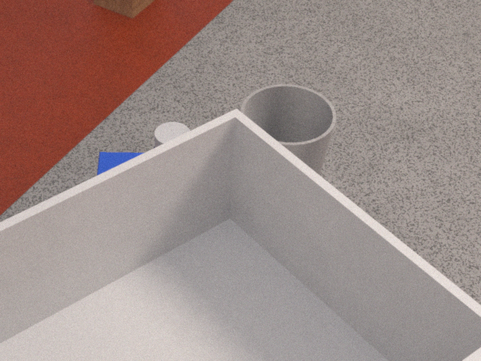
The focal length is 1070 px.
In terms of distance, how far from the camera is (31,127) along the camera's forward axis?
2.014 meters

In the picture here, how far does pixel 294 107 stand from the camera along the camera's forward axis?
0.953 metres

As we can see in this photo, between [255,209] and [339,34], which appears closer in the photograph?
[255,209]

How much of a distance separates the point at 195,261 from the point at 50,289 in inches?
5.22

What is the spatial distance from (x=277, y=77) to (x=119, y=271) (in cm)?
32.2

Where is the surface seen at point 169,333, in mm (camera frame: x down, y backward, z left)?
(123, -855, 57)

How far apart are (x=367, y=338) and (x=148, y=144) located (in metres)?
0.304

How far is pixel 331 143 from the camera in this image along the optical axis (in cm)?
104.1

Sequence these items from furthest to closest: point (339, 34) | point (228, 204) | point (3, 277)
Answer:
1. point (339, 34)
2. point (228, 204)
3. point (3, 277)

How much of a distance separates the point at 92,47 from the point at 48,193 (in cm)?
127.6

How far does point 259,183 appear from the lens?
0.889m

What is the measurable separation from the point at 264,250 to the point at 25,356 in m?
0.225

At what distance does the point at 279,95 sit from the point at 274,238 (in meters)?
0.131

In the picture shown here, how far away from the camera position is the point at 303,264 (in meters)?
0.887

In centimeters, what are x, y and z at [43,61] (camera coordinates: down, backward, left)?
(-24.2, -216.8, 40.1)

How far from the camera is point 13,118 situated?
2.031 metres

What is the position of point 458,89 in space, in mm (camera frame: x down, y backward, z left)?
(-95, -1114, -227)

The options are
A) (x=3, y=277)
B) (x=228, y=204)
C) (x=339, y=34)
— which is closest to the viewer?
(x=3, y=277)

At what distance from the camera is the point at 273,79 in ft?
3.651

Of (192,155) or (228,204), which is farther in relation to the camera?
(228,204)

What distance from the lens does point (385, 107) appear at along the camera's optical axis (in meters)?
1.086

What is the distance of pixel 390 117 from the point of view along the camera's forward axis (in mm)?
1074
